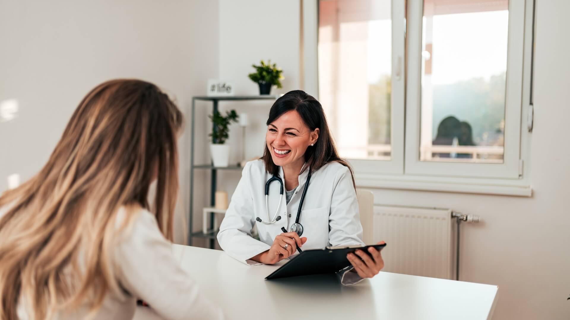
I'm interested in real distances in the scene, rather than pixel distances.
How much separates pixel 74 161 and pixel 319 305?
2.21 feet

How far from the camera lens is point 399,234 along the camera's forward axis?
8.77 ft

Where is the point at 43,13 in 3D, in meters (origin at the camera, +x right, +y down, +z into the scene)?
(-1.15, -0.70, 2.08)

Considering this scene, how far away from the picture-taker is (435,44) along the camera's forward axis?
2.79m

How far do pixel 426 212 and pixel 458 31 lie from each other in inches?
45.3

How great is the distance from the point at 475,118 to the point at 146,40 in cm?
211

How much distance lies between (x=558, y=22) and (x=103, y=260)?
8.54 ft

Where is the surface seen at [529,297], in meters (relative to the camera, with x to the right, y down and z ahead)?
(1.39, 0.78, 2.49)

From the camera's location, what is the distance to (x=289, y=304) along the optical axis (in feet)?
3.62

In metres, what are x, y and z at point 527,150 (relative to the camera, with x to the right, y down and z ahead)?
(1.41, -0.06, 2.54)

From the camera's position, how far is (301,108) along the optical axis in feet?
5.69

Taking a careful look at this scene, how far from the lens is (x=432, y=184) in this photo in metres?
2.69

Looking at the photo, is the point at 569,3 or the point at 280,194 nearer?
the point at 280,194

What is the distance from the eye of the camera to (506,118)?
259 cm

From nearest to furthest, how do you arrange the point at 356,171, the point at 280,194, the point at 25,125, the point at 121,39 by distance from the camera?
the point at 280,194
the point at 25,125
the point at 121,39
the point at 356,171

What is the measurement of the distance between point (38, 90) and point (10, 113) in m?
0.19

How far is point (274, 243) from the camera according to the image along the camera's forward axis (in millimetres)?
1417

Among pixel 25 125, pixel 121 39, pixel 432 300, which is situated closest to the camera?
pixel 432 300

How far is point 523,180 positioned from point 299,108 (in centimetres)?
159

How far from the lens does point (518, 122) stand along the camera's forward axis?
255 centimetres

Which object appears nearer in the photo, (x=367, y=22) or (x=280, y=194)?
(x=280, y=194)

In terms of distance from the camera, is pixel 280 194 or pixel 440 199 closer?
pixel 280 194

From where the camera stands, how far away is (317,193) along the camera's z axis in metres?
1.69
